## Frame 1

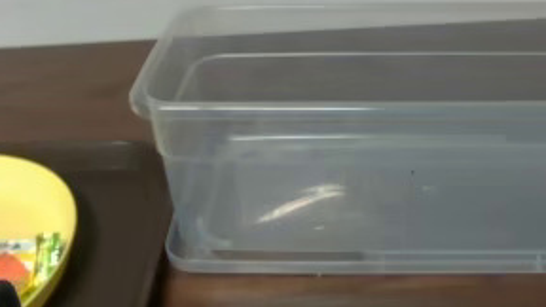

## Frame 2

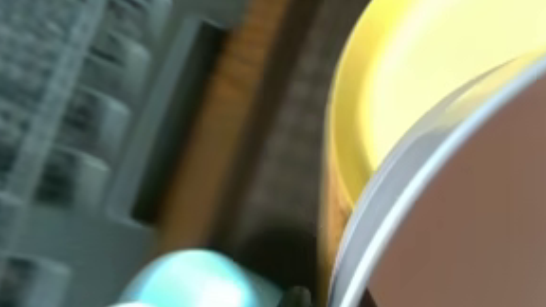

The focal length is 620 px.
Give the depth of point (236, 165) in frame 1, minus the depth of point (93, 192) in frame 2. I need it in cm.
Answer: -9.6 cm
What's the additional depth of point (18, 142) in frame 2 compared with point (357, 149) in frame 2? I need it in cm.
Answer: 26.6 cm
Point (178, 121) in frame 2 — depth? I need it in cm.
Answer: 43.9 cm
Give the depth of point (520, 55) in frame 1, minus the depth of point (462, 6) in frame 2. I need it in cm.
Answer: 7.2 cm
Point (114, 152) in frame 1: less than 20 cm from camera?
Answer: Nope
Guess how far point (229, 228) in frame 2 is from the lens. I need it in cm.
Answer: 39.0 cm
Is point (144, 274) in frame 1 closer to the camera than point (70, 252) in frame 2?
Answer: Yep
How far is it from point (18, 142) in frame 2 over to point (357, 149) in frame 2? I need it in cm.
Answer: 38.7 cm
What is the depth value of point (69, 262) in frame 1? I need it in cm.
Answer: 35.3 cm
